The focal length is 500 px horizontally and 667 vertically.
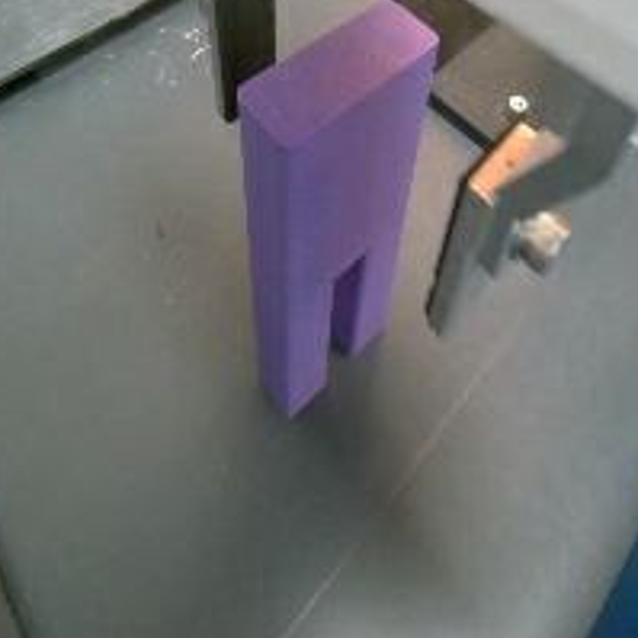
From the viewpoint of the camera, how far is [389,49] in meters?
0.13

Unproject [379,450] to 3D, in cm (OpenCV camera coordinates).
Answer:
(2.2, 3.6, 18.7)

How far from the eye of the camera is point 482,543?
0.574 ft

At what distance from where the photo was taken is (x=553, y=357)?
0.683ft

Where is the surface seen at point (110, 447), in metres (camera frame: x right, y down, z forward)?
(-0.076, 0.035, 0.182)

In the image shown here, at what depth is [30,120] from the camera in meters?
0.26

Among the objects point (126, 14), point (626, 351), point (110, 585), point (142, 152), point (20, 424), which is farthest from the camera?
point (126, 14)

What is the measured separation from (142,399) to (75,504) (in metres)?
0.04

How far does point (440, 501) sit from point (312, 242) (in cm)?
9.0

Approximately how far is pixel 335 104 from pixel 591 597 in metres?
0.15

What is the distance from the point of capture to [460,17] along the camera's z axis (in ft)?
0.93

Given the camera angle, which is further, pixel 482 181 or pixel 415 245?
pixel 415 245

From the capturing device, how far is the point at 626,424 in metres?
0.20

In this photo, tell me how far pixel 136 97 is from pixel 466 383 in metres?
0.20

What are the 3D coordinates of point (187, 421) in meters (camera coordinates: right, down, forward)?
(-0.049, 0.029, 0.188)

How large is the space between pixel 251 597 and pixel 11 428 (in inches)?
4.01

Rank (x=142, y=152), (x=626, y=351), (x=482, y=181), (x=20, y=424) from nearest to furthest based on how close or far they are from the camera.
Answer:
(x=482, y=181)
(x=20, y=424)
(x=626, y=351)
(x=142, y=152)

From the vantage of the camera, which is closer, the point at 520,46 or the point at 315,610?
the point at 315,610

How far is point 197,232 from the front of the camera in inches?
8.99

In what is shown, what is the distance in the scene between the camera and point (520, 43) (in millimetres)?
293

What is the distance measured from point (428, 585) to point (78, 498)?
0.398ft

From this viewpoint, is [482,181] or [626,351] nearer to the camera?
[482,181]

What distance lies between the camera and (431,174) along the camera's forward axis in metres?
0.25
